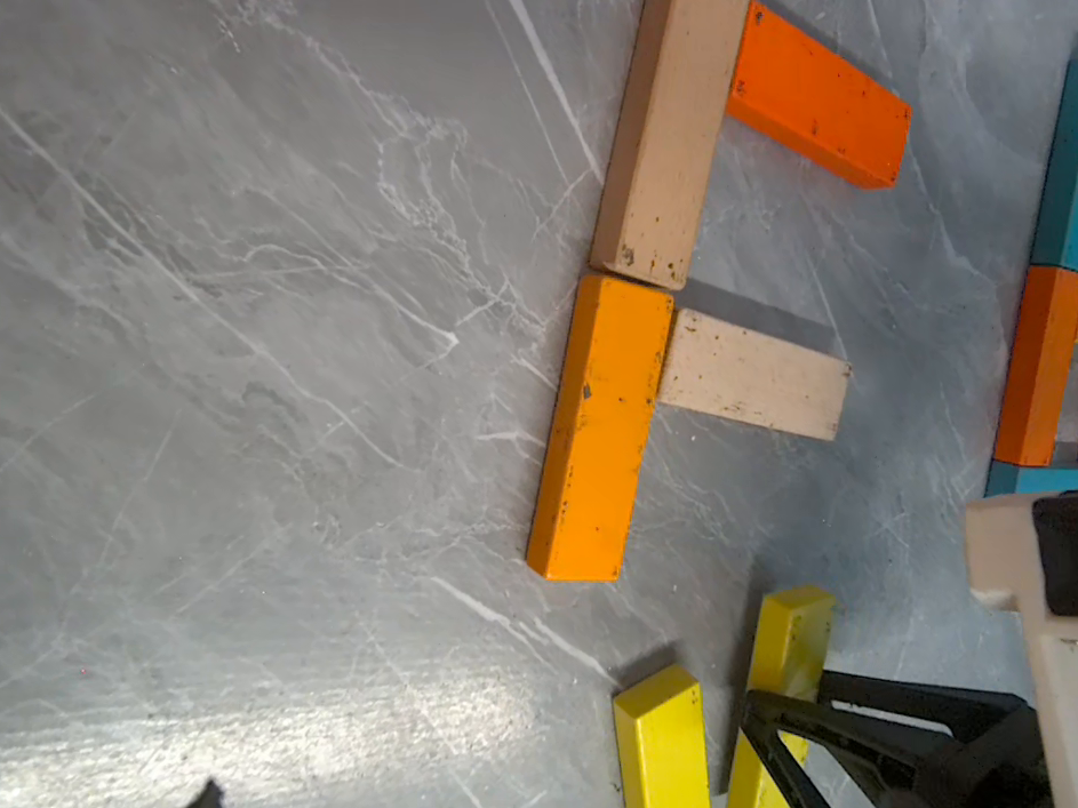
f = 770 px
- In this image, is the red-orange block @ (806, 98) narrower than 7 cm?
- Yes.
